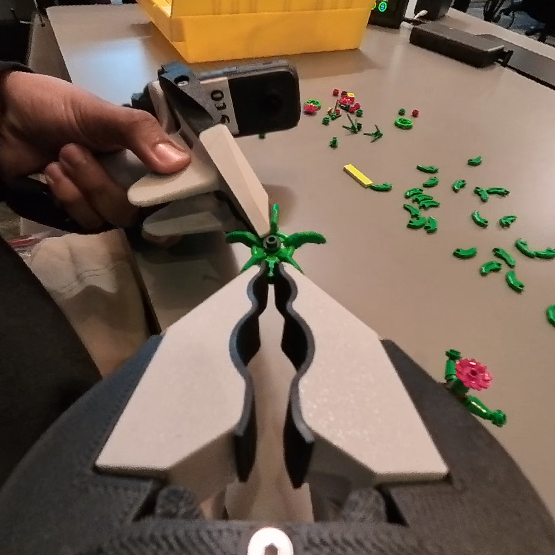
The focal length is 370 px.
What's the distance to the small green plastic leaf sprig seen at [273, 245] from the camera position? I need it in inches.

Roughly 6.1in

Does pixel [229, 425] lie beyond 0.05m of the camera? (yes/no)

Yes

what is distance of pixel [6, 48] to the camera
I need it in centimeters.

Roughly 86.1cm

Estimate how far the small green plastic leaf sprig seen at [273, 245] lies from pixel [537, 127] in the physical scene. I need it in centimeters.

Roughly 43.6cm

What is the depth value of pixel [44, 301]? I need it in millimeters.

Roughly 206mm

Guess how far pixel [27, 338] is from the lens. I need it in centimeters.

Roughly 17.7cm

